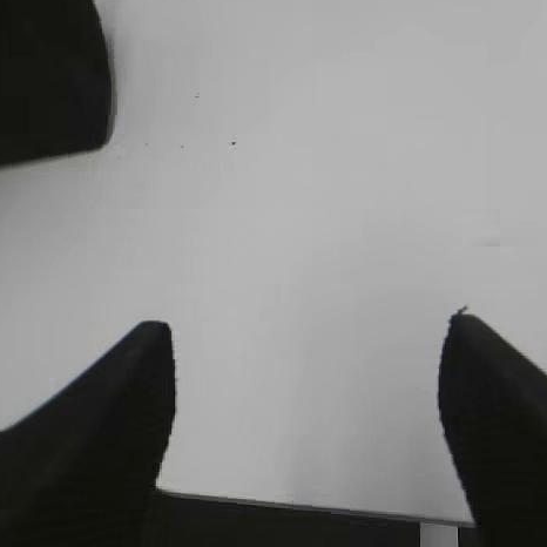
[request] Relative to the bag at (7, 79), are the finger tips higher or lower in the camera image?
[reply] lower
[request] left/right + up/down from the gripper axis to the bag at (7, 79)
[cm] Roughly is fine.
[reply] 21 to the left, 1 up
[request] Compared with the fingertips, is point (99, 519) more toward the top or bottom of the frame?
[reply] bottom
